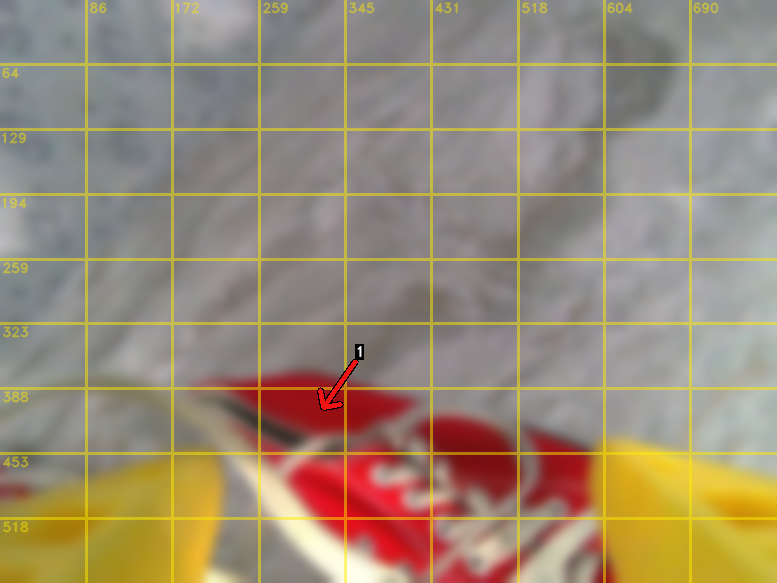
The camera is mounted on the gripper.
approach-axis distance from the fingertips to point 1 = 0.113 metres.
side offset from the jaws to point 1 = 0.037 metres to the left.
